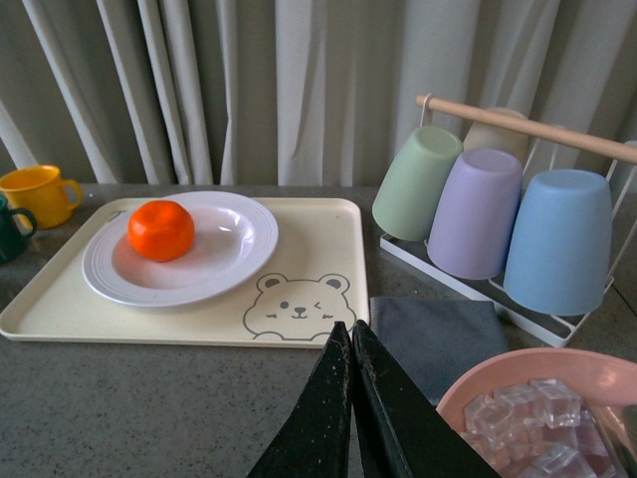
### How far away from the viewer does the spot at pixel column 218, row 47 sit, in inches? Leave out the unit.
21.1

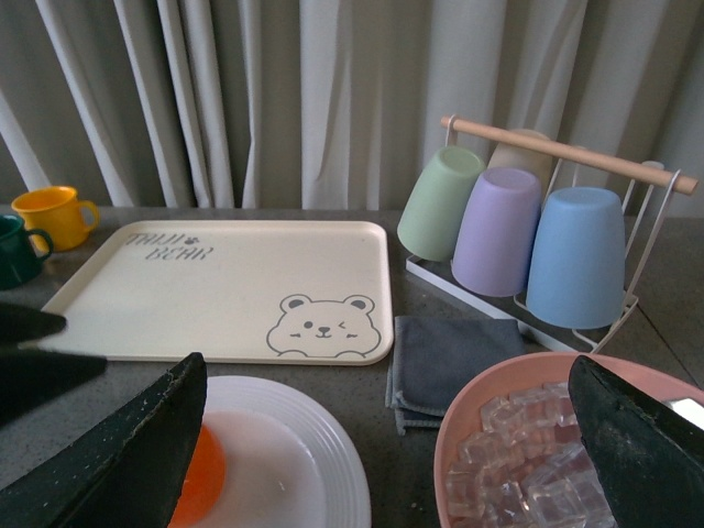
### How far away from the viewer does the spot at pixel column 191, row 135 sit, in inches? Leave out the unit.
24.5

